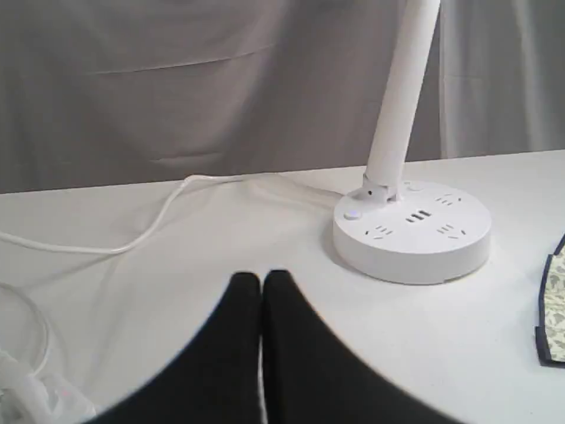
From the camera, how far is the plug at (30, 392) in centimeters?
31 centimeters

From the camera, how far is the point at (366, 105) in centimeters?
138 centimeters

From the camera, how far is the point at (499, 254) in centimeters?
51 centimeters

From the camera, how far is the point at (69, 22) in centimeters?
134 centimeters

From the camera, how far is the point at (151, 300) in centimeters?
48 centimeters

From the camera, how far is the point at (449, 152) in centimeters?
142 centimeters

